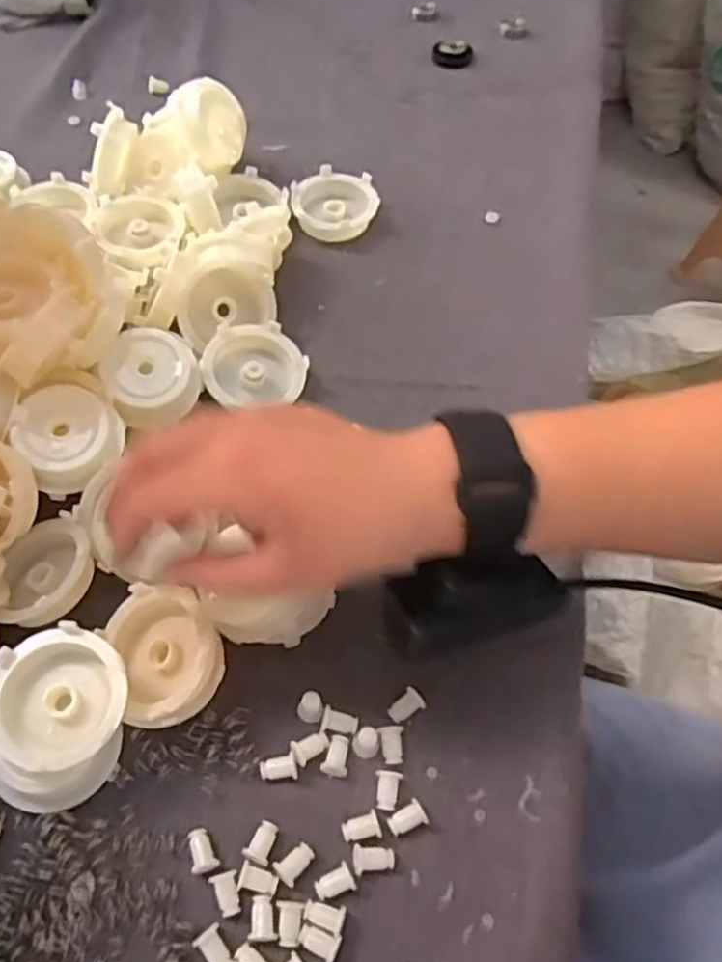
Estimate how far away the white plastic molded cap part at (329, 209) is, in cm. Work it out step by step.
Opposite edges: (289, 203), (380, 203)
True size ≈ 6.2 cm
Apparent size = 380 − 289 = 91 px
Focal length ≈ 730 px
Depth = focal length × true size ÷ apparent size = 730 × 6.2 ÷ 91 = 49.7 cm
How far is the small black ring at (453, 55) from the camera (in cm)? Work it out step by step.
Opposite edges: (431, 55), (474, 55)
True size ≈ 3.5 cm
Apparent size = 474 − 431 = 43 px
Depth = focal length × true size ÷ apparent size = 730 × 3.5 ÷ 43 = 59.4 cm
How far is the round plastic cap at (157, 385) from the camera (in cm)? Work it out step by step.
Opposite edges: (101, 379), (201, 379)
True size ≈ 5.5 cm
Apparent size = 201 − 101 = 100 px
Depth = focal length × true size ÷ apparent size = 730 × 5.5 ÷ 100 = 40.1 cm
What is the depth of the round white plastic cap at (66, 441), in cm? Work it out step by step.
Opposite edges: (24, 396), (84, 489)
True size ≈ 5.6 cm
Apparent size = √((84 − 24)² + (489 − 396)²) = 111 px
Depth = focal length × true size ÷ apparent size = 730 × 5.6 ÷ 111 = 36.8 cm
